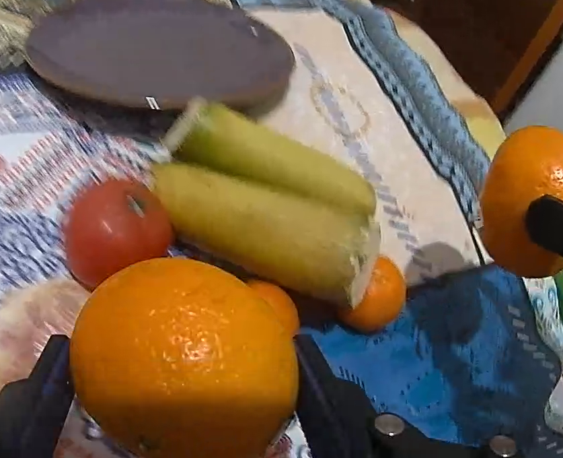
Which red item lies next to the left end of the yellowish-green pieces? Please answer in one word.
Tomato
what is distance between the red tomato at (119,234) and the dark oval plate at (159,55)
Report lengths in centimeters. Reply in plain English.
approx 18.3 centimeters
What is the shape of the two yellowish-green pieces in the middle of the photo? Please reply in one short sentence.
They are shaped like long cylinders.
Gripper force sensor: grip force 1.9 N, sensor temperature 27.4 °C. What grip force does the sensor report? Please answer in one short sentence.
The reported grip force is 1.9 N.
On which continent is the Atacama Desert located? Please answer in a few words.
South America
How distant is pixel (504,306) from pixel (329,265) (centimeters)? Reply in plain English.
Roughly 17.3 centimeters in a straight line.
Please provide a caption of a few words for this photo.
Colourful produce on a patterned tablecloth
